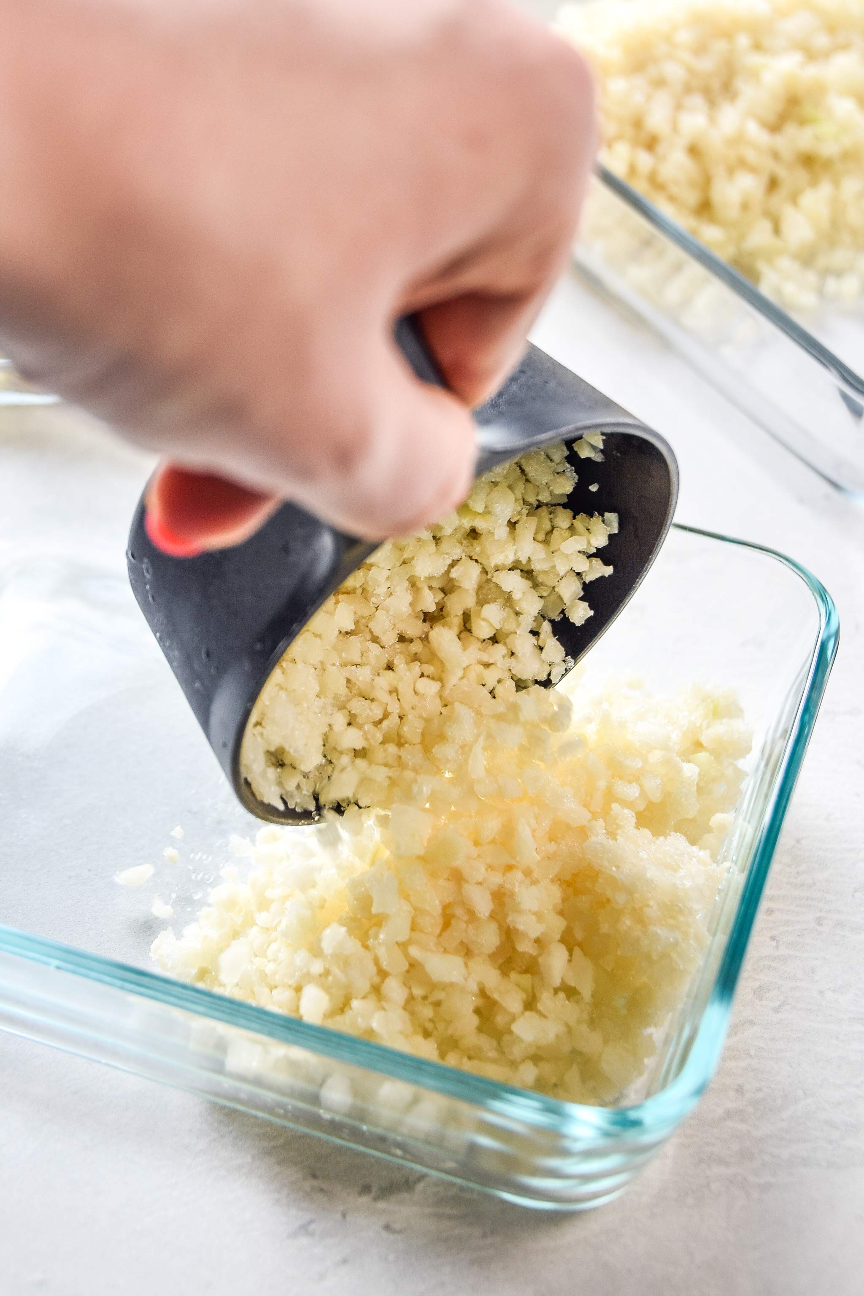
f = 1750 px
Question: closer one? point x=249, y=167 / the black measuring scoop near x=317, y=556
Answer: Point x=249, y=167

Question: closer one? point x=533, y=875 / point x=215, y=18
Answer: Point x=215, y=18

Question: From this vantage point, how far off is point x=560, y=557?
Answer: Around 301 millimetres

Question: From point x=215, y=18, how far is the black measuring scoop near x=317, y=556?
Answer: Around 86 millimetres

